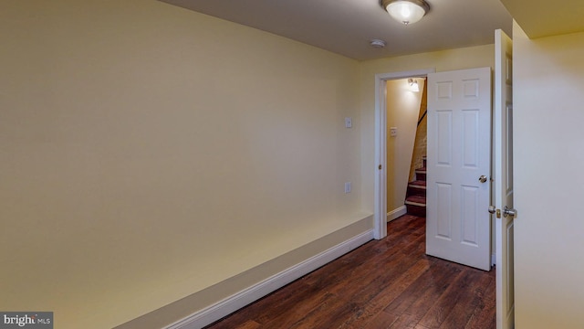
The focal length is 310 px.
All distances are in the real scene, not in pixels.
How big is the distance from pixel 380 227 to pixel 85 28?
3547 mm

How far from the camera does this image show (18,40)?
61.3 inches

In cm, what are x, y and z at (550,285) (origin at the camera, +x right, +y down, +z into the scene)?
(147, 69, 174)

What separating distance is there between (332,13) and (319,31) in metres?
0.43

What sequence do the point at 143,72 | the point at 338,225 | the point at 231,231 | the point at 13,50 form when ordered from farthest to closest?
the point at 338,225 → the point at 231,231 → the point at 143,72 → the point at 13,50

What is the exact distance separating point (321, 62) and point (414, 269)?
2360mm

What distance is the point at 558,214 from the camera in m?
1.69

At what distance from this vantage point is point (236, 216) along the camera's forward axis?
8.48 ft

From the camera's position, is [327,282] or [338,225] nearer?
[327,282]

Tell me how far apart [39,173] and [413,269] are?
123 inches

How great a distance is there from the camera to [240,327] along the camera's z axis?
7.11 feet

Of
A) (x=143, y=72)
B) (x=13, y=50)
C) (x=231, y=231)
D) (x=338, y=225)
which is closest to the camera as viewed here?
(x=13, y=50)

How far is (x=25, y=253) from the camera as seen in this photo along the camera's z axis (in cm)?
160

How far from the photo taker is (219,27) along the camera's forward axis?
239 centimetres

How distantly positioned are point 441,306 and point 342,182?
5.55 ft

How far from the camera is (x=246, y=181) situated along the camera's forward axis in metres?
2.64

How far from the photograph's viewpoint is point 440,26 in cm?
254

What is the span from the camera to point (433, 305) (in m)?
2.43

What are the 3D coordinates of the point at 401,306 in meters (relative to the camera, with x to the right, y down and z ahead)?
(0.87, 1.12, 2.42)

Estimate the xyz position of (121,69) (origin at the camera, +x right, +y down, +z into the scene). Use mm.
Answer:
(-1061, -589, 1908)

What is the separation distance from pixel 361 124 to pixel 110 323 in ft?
10.7

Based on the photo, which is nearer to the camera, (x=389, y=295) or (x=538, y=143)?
(x=538, y=143)

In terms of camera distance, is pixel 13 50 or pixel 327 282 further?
pixel 327 282
